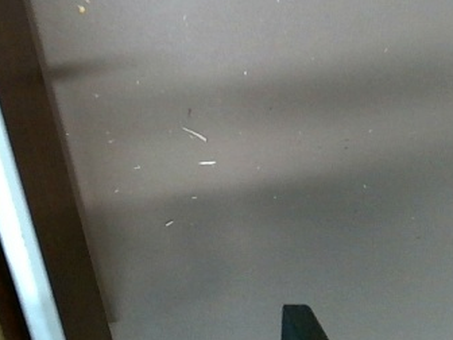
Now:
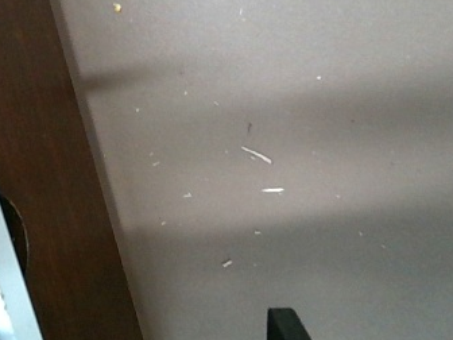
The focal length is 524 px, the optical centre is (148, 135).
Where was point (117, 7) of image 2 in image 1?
[81, 9]
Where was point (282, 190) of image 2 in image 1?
[214, 163]
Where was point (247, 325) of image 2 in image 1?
[184, 274]
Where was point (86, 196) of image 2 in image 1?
[54, 168]
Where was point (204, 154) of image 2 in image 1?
[152, 133]
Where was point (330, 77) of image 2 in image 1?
[254, 73]
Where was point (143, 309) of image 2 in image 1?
[98, 264]
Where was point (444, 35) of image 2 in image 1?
[339, 43]
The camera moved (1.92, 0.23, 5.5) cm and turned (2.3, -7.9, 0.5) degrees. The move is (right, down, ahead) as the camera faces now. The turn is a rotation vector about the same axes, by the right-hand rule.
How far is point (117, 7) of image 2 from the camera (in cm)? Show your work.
In image 1: (81, 9)
Lens distortion: small
Without the rotation = (81, 9) rotated by (-2.3, 7.9, -0.5) degrees = (153, 32)
Disparity in x = 153 - 117 = 36 px
Pixels from centre = 153 - 148 = 5 px
Depth = (focal length * move right - pixels from centre * move ahead) / disparity = (524 * 1.92 - 5 * 5.5) / 36 = (1006.08 - 27.5) / 36 = 978.58 / 36 = 27.2 cm
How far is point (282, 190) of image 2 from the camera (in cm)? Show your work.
In image 1: (214, 163)
Lens distortion: small
Without the rotation = (214, 163) rotated by (-2.3, 7.9, -0.5) degrees = (290, 184)
Disparity in x = 290 - 282 = 8 px, too small to triangulate
Depth by eye ≈ 27.3 cm
